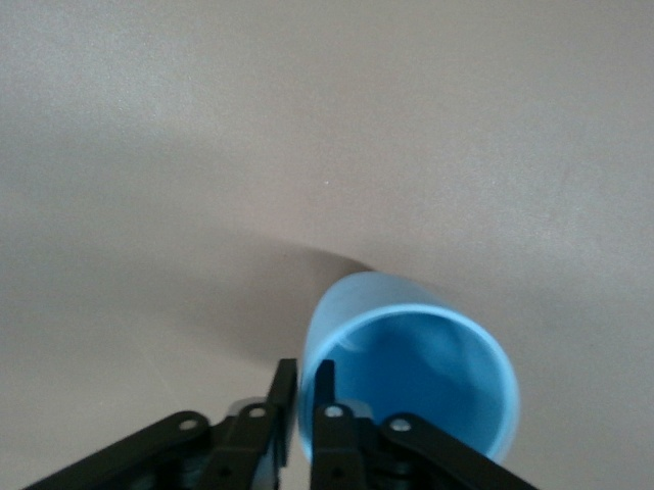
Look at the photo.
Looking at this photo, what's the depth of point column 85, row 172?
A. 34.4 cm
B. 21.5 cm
B
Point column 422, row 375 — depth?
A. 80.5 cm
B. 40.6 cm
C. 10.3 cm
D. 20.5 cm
D
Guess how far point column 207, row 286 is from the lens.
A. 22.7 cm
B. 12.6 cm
A
